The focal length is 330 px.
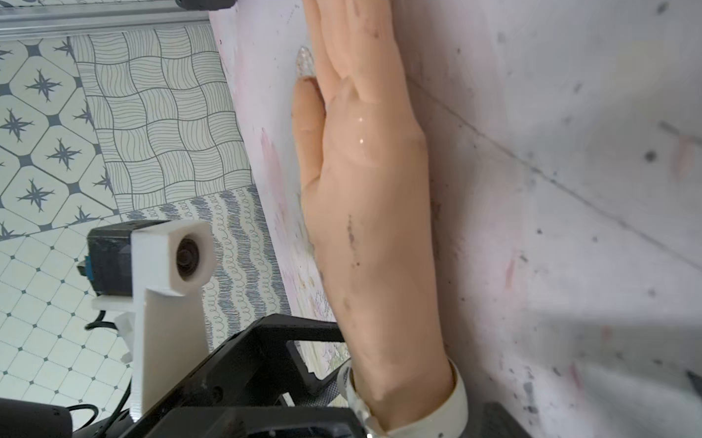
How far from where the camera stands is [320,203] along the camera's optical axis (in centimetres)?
12.9

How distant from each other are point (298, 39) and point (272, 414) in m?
0.212

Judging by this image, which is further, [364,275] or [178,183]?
[178,183]

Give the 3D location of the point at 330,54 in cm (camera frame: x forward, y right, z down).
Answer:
(12.4, -0.7, -5.6)

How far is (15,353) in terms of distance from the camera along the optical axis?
1.900 ft

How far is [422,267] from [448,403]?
0.050m

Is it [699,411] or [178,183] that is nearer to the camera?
[699,411]

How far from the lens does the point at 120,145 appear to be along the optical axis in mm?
652

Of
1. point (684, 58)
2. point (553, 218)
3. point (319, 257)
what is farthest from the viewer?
point (319, 257)

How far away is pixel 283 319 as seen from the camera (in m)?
0.211

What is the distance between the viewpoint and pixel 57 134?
2.031 feet

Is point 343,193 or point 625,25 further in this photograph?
point 343,193

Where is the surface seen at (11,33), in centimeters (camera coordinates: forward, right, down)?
(59.6, -58.2, -29.4)

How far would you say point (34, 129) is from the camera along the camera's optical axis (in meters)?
0.609

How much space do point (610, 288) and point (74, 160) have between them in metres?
0.799

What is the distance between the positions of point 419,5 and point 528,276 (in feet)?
0.284

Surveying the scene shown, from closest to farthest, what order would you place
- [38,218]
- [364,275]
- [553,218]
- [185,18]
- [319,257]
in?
[553,218], [364,275], [319,257], [38,218], [185,18]

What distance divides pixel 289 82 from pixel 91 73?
0.588m

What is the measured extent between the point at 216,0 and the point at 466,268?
38.0 centimetres

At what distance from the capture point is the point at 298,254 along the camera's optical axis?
0.443m

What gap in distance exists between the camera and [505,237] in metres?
0.101

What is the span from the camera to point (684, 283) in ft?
0.203

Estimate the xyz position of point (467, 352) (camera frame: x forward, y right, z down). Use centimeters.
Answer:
(13.4, 4.9, 5.2)
